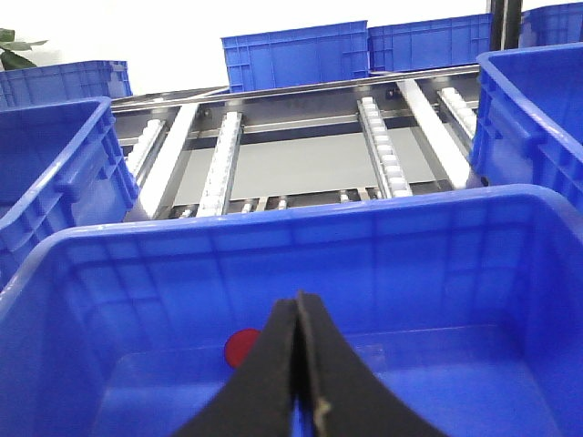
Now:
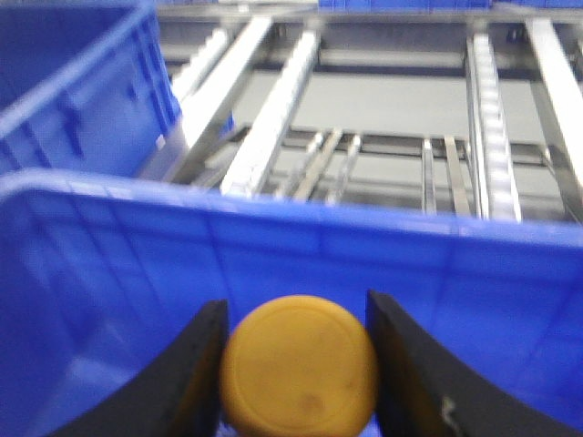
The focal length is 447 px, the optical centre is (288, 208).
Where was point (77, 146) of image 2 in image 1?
[71, 219]
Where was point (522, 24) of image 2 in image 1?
[394, 83]
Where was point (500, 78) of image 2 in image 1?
[388, 128]
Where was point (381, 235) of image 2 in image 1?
[329, 221]
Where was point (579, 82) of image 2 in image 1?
[444, 122]
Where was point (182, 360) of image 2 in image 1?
on the gripper
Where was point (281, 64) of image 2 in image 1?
[213, 141]
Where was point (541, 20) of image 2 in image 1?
[407, 79]
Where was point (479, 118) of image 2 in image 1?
[378, 156]
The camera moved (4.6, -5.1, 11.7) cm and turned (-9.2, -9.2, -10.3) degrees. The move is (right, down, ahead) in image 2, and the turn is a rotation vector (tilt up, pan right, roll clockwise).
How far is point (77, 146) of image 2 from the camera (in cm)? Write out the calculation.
Same point in image 1: (71, 219)
Lens distortion: small
Corrected for the turn = (71, 219) rotated by (9.2, 9.2, 10.3) degrees = (159, 117)
Shift in x = 159 − 77 = 82 px
Pixels from centre = 159 − 288 = -129 px
Depth = (focal length × move right − pixels from centre × move ahead) / shift = (447 × 4.6 − (-129) × 11.7) / 82 = (2056.2 − (-1509.3)) / 82 = 3565.5 / 82 = 43.5 cm
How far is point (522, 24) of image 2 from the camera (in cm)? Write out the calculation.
Same point in image 1: (394, 83)
Lens distortion: small
Corrected for the turn = (394, 83) rotated by (9.2, 9.2, 10.3) degrees = (513, 22)
Shift in x = 513 − 522 = -9 px, too small to triangulate
Depth ≈ 78.2 cm
